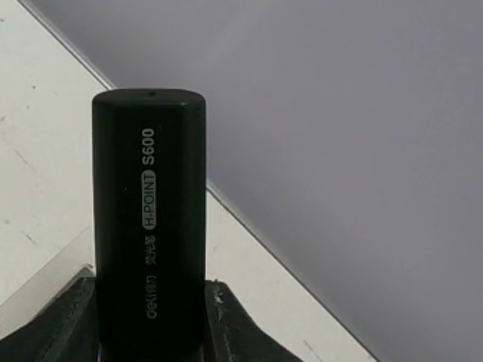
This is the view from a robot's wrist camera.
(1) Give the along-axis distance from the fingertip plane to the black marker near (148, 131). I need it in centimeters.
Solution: 0.9 cm
